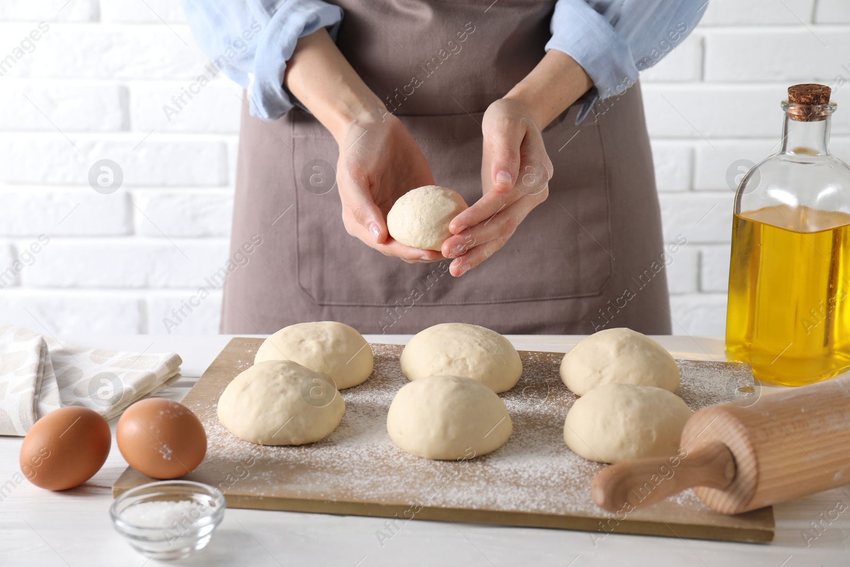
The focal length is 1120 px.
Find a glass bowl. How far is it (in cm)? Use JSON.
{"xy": [168, 517], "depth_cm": 63.3}
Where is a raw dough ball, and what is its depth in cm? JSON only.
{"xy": [625, 422], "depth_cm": 71.8}
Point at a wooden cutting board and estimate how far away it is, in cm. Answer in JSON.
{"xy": [454, 485], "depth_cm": 69.3}
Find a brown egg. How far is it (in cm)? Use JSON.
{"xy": [66, 448], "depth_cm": 67.7}
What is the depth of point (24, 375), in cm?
78.3
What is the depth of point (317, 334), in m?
0.843
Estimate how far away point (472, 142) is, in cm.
97.6
